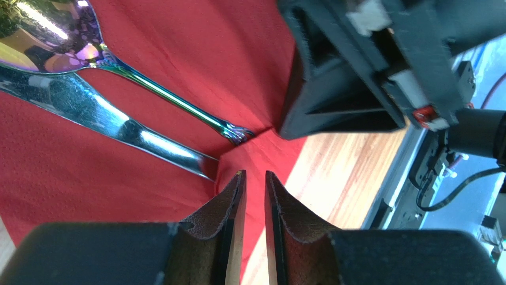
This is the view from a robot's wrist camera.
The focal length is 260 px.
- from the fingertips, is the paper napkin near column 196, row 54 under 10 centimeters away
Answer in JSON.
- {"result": true}
